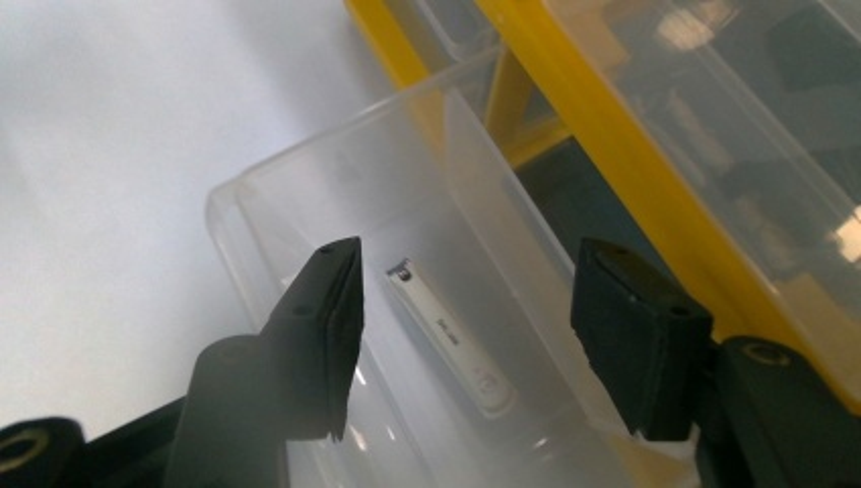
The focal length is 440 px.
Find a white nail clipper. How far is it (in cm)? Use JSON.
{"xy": [474, 367], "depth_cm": 16.7}
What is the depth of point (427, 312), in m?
0.17
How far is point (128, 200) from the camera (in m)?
0.23
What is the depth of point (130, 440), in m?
0.06
